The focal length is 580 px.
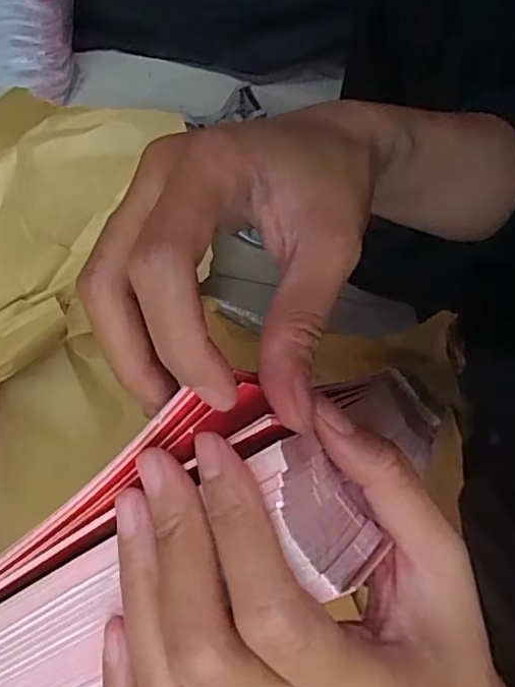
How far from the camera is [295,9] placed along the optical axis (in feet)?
1.976

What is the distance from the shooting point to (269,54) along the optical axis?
648 millimetres

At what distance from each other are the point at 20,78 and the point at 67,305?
12.15 inches

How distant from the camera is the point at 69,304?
1.437ft

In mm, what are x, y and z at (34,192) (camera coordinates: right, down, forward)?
(-180, -122, 428)

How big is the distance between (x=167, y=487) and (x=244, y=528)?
0.024 m

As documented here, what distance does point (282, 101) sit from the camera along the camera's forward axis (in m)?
0.695

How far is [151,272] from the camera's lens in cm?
13.0

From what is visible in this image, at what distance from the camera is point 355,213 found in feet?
0.588

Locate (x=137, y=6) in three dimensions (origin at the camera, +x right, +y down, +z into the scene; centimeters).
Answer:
(-12.9, -36.5, 57.4)

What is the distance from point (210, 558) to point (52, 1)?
56.4 centimetres

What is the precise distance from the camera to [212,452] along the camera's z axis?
147 millimetres

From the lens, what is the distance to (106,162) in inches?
17.54

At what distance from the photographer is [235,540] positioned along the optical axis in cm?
13.6

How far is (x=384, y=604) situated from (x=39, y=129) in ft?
1.251

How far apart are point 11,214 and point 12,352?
0.112 m

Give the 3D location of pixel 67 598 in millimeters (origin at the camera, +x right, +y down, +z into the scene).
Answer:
(-57, 73, 169)
